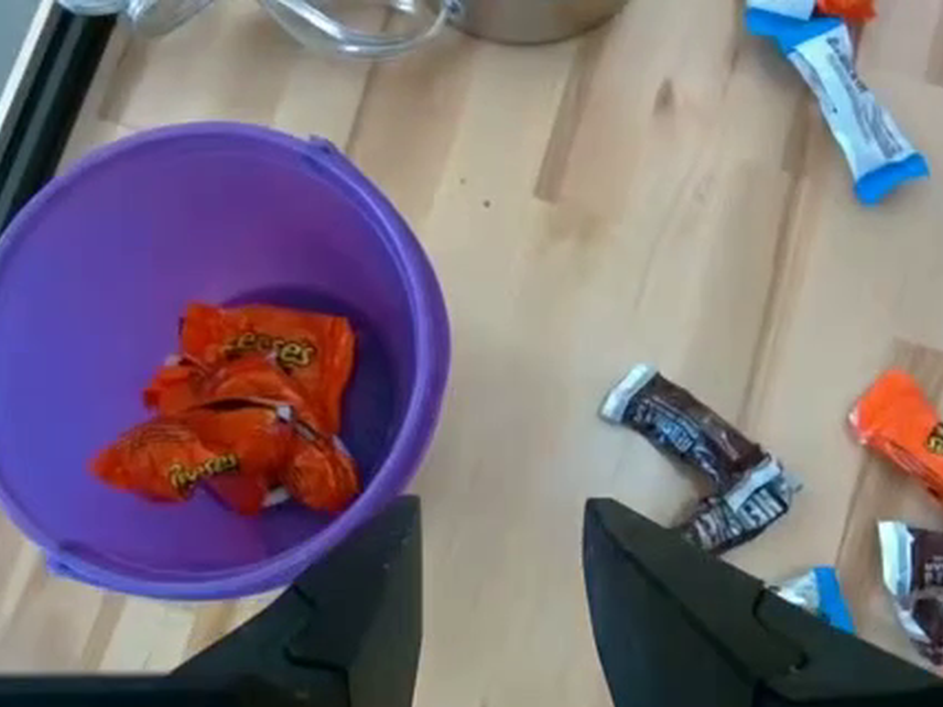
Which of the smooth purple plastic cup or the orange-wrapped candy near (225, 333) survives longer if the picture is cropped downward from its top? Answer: the orange-wrapped candy
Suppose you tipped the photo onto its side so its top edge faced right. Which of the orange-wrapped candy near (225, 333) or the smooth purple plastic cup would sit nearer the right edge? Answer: the smooth purple plastic cup
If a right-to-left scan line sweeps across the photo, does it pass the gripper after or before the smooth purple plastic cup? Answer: before
